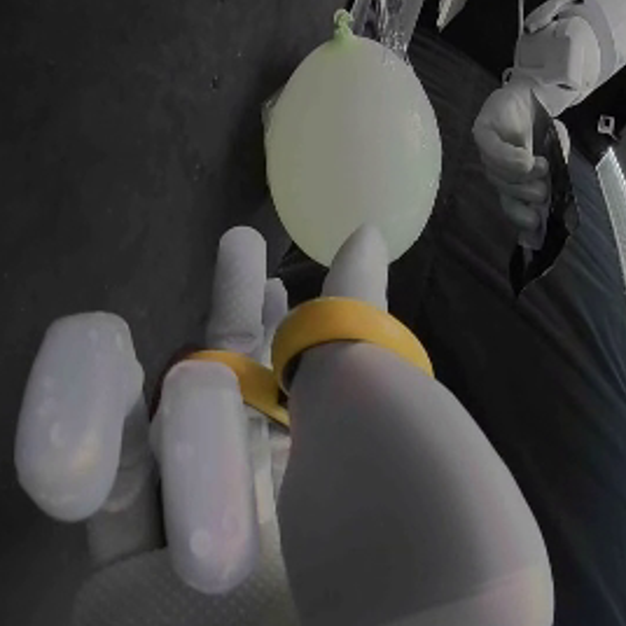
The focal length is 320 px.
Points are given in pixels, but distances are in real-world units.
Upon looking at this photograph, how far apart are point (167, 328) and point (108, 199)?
122 mm

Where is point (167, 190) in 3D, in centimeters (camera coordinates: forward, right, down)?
(18.9, -9.4, -6.5)

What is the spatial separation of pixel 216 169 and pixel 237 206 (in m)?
0.058

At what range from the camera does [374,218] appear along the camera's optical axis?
0.242m

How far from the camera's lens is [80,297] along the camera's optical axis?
0.494 ft

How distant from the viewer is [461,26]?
2026 millimetres

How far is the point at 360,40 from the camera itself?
209 mm

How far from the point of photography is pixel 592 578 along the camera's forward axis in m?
0.657

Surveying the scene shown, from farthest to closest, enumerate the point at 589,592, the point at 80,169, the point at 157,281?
the point at 589,592 → the point at 157,281 → the point at 80,169

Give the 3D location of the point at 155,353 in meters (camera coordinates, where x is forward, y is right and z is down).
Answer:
(0.247, -0.133, 0.025)

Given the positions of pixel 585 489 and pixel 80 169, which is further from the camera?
pixel 585 489

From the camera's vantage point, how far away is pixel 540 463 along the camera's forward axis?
0.795 metres

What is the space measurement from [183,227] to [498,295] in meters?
1.106

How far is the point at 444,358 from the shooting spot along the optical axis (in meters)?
0.858

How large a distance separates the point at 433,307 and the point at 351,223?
29.75 inches

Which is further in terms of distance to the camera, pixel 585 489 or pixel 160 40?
pixel 585 489

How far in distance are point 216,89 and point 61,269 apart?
131 mm

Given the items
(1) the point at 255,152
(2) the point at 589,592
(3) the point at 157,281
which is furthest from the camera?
(2) the point at 589,592

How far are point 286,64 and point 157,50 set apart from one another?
149mm

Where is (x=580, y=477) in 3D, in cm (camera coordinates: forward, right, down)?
(80.4, 95.4, 44.0)

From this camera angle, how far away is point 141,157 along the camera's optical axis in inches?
6.22

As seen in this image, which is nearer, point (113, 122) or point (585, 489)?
point (113, 122)

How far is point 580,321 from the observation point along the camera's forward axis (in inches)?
43.89
